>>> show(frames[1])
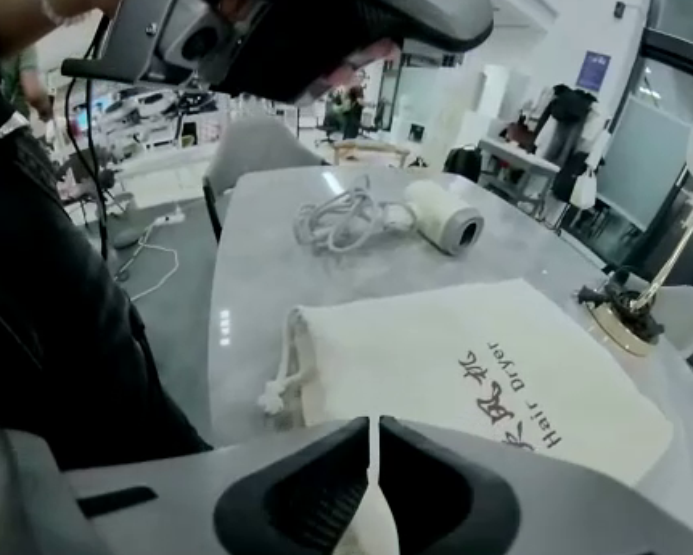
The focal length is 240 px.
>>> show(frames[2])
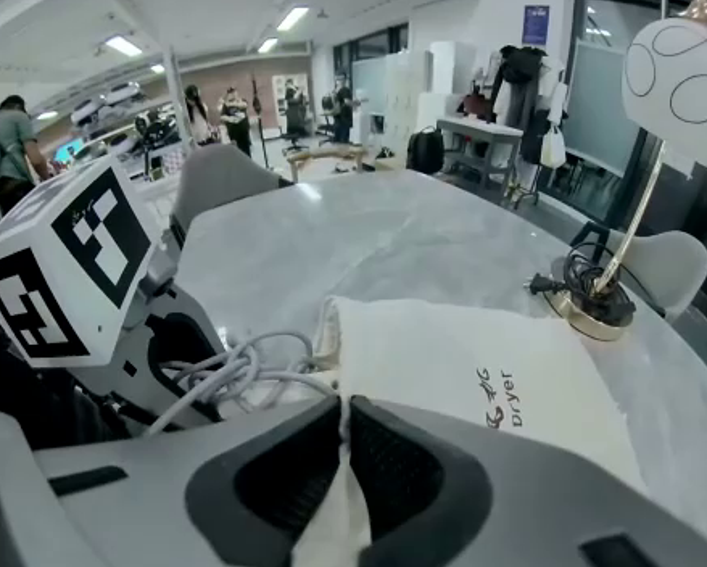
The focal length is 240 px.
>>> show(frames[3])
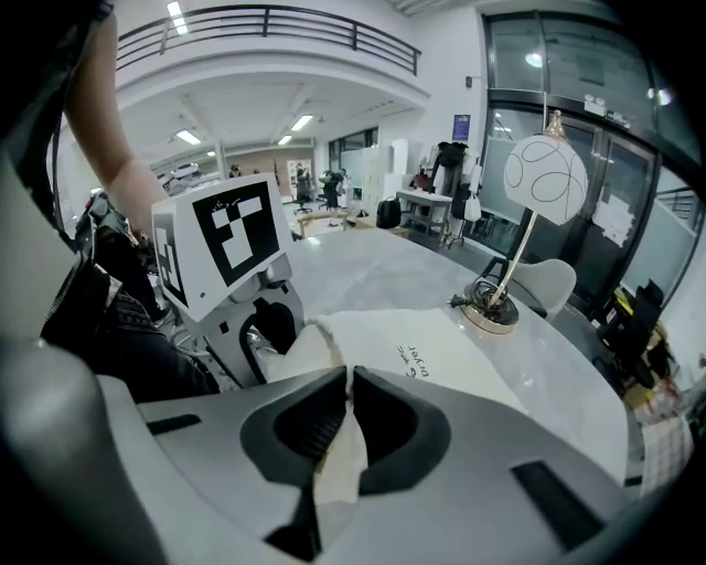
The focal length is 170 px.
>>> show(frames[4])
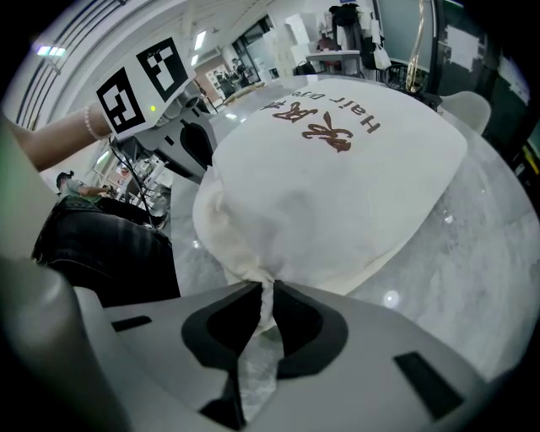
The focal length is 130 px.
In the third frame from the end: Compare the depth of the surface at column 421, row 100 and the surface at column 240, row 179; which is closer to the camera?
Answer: the surface at column 240, row 179
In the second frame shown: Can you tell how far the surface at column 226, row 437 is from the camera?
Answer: 2.7 in
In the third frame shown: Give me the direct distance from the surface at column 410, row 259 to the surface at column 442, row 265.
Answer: 4.2 in
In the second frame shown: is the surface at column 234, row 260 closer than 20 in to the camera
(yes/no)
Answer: yes
